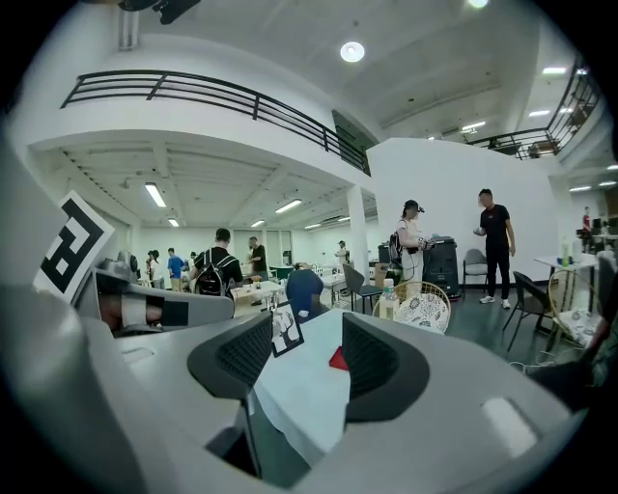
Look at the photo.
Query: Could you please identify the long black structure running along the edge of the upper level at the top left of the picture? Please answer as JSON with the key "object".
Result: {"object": "railing"}
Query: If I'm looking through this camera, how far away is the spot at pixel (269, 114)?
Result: Roughly 1.84 m.
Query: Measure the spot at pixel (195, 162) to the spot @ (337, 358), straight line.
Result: That's roughly 2.92 m.
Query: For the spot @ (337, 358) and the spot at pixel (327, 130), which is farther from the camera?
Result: The spot at pixel (327, 130) is further.
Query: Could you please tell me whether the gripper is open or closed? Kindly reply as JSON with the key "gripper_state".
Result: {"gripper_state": "open"}
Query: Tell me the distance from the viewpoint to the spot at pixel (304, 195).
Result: I'd estimate 3.91 m.
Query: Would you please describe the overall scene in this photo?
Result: This is a wide fisheye view of a large, white-walled indoor space with a railed upper level and bright ceiling lights. Several people are standing around among tables and chairs. In the foreground are the grey body and dark ribbed fingers of a gripper, above a table with a pale covering.
